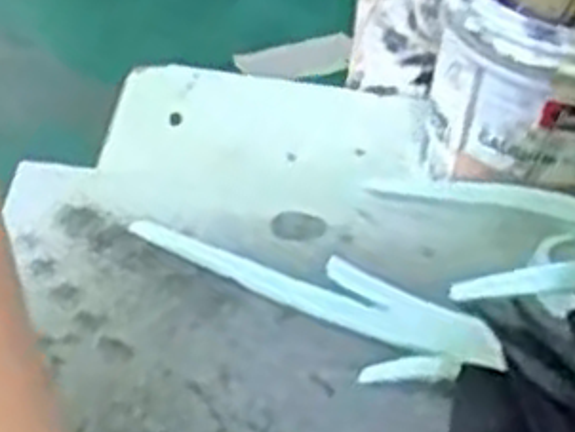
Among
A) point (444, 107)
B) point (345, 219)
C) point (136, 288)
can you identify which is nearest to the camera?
point (136, 288)

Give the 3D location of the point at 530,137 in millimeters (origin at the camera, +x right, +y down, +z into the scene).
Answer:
(92, -30, 496)

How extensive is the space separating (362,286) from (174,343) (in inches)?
2.73

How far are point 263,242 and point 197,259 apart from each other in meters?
0.029

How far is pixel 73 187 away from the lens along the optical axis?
0.477 m

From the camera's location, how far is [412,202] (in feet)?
1.644

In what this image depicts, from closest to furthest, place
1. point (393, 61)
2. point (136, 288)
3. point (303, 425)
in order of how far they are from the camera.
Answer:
1. point (303, 425)
2. point (136, 288)
3. point (393, 61)

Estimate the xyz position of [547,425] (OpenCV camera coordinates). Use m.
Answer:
(0.068, 0.055, 0.347)

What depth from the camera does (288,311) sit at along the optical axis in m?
0.436

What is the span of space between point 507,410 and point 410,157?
20.3 centimetres

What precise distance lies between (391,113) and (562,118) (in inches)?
4.77

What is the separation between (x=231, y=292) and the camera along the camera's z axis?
0.441 m

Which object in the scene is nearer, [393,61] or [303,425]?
[303,425]

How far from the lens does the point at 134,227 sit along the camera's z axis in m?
0.460

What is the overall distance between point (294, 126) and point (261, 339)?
0.585 feet

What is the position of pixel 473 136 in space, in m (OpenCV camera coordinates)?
(0.072, -0.031, 0.509)

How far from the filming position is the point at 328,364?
1.382ft

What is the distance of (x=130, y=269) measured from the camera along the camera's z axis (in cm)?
44.5

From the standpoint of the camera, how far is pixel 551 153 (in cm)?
49.8

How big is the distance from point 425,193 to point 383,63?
10.8 cm

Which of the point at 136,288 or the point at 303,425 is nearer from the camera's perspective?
the point at 303,425

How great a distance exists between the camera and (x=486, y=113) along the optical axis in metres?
0.499

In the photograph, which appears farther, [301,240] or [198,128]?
[198,128]
